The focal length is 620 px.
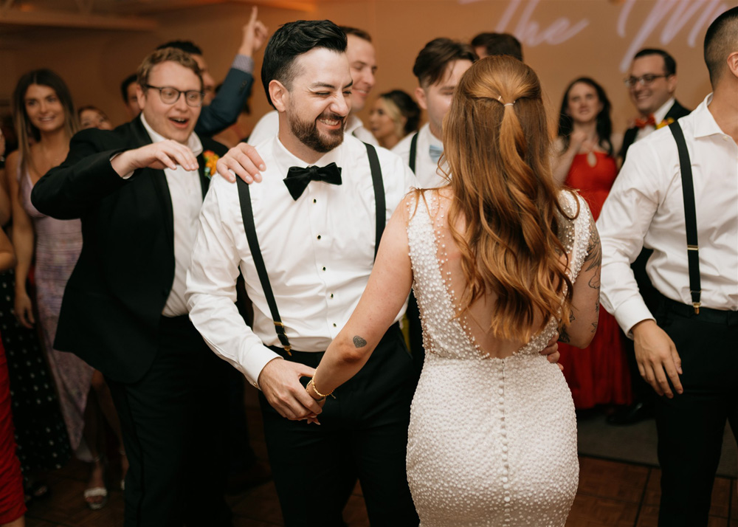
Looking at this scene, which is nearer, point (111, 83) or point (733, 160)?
point (733, 160)

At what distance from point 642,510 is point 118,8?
6419 millimetres

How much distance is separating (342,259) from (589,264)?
66 cm

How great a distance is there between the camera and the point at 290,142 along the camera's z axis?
5.68ft

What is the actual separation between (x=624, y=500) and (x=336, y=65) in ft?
7.21

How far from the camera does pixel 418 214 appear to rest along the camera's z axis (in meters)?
1.31

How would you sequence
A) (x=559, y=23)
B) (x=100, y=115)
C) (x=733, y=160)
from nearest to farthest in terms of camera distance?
(x=733, y=160) < (x=100, y=115) < (x=559, y=23)

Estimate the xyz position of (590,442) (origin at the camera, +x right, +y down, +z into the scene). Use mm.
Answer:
(1155, 935, 3256)

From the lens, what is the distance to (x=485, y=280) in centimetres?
125

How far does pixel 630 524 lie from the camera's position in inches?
98.1

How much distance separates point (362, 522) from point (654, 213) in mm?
1675

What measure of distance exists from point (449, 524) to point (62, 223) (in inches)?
93.5

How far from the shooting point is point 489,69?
1251mm

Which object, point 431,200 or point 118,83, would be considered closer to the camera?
point 431,200

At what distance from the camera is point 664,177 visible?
5.84ft

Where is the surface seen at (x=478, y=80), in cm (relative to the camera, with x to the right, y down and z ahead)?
(22, -37, 125)

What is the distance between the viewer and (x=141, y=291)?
6.67 feet

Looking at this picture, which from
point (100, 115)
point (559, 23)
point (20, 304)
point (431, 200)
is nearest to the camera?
point (431, 200)

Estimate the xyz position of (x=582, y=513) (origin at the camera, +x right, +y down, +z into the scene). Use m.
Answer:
(0.89, 1.04, 2.59)

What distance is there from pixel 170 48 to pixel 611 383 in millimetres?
2830

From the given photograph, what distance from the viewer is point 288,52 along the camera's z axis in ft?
5.39

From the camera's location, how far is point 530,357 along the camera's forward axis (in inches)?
54.7

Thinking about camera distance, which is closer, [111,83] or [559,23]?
[559,23]
